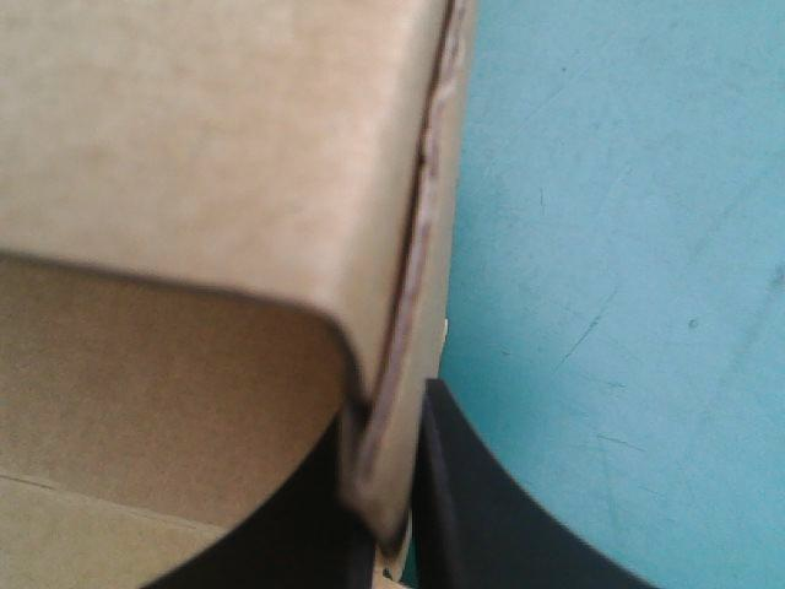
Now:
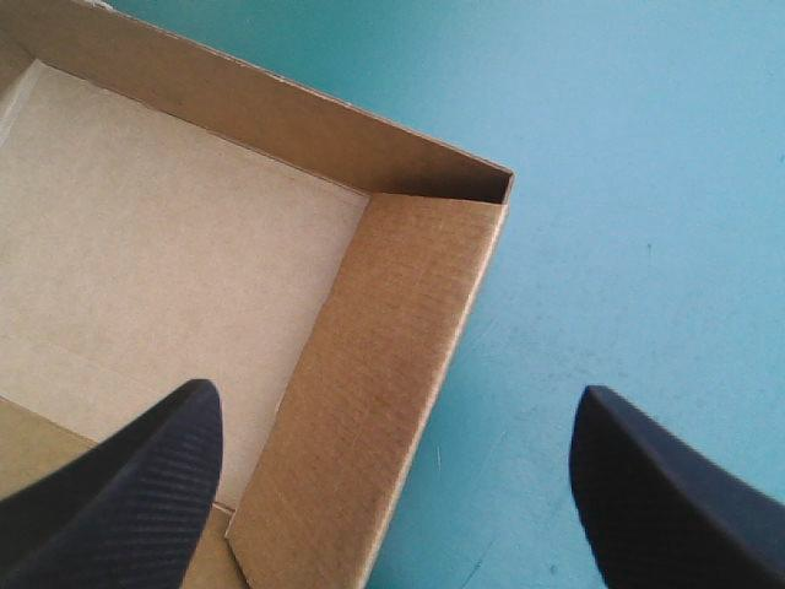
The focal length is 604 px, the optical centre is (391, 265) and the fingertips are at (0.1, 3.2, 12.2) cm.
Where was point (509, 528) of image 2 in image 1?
[635, 278]
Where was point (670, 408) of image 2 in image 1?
out of view
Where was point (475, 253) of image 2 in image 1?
out of view
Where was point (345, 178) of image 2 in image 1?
out of view
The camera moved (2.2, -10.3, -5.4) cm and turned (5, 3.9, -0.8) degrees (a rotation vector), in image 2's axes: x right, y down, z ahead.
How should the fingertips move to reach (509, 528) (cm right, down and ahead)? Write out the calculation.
Match in image 1: (635, 278)
Lens distortion: small
Corrected for the turn = (635, 278) rotated by (-5, -3.9, 0.8) degrees = (589, 333)
Parallax in y = 333 - 528 = -195 px
Pixels from centre = 333 - 265 = 68 px
Depth = (focal length * move down - pixels from centre * move ahead) / parallax = (604 * (-10.3) - 68 * (-5.4)) / (-195) = (-6221.2 - (-367.2)) / (-195) = -5854 / (-195) = 30.0 cm
Right of the camera: about 5.8 cm
Down from the camera: about 12.9 cm
From the fingertips = (right, down, depth) - fingertips = (5.8, 12.9, 30.0) - (0.1, 3.2, 12.2) = (5.7, 9.7, 17.8) cm
Would the fingertips close on that exact spot? no
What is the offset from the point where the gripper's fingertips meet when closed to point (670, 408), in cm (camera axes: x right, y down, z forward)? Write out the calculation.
Match in image 1: out of view, so can't triangulate
Depth: about 31.0 cm
Right of the camera: about 14.2 cm
Down from the camera: about 7.2 cm
From the fingertips = (right, down, depth) - fingertips = (14.2, 7.2, 31.0) - (0.1, 3.2, 12.2) = (14.1, 4.0, 18.8) cm
Would the fingertips close on that exact spot? no
